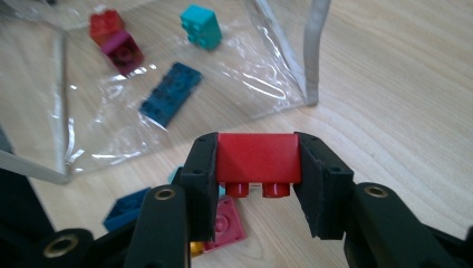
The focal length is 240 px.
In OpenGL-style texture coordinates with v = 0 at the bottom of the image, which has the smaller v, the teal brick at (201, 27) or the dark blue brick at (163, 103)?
The dark blue brick.
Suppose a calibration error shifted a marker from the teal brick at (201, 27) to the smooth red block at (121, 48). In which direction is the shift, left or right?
Left.
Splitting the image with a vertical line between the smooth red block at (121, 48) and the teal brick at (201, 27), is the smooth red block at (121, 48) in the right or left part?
Left.
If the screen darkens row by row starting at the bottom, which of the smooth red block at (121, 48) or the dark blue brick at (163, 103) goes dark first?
The dark blue brick.
